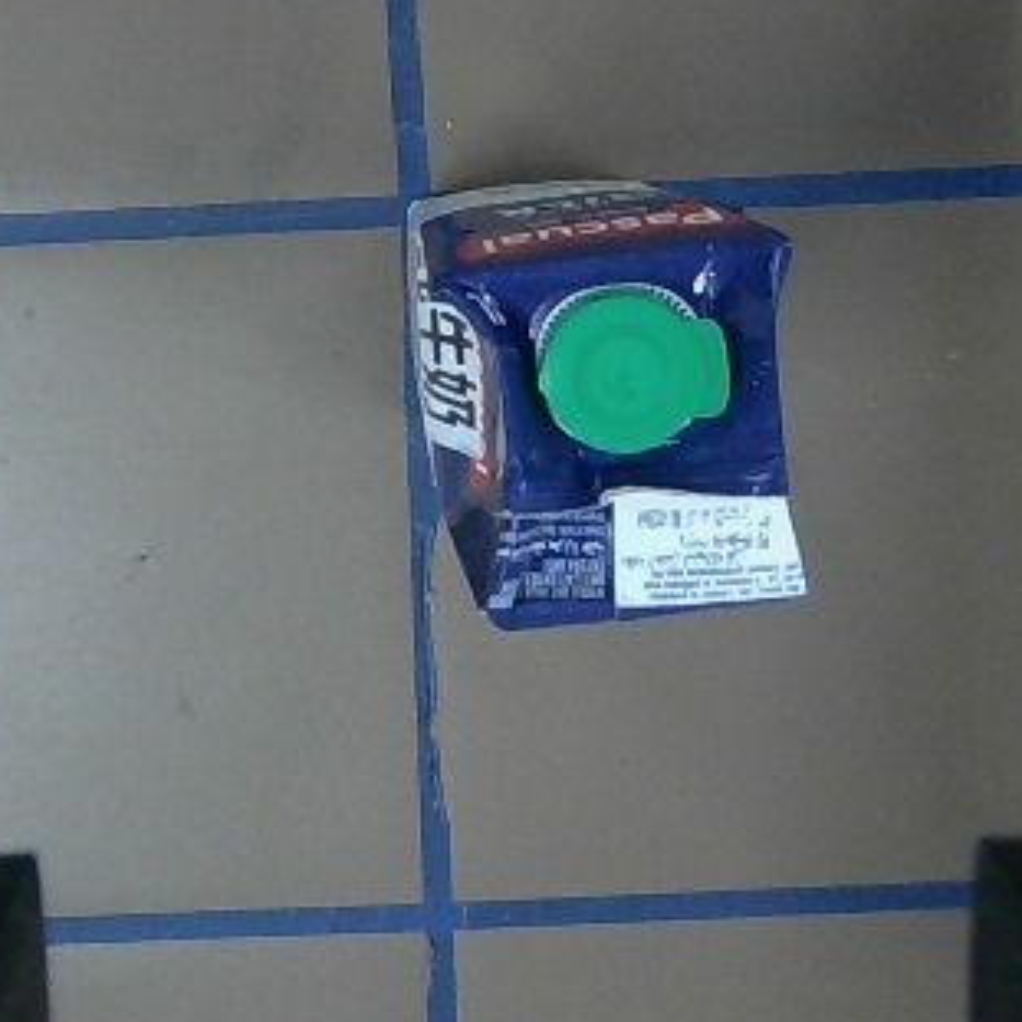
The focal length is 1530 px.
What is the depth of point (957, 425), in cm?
49.4
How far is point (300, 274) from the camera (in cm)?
48.7
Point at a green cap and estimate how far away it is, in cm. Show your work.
Location: (629, 369)
Edge pixels: (540, 369), (727, 369)
Apparent size = 727 - 540 = 187 px
True size ≈ 3.6 cm
Distance = focal length × true size / apparent size = 1530 × 3.6 / 187 = 29.5 cm
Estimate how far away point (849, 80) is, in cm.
47.7
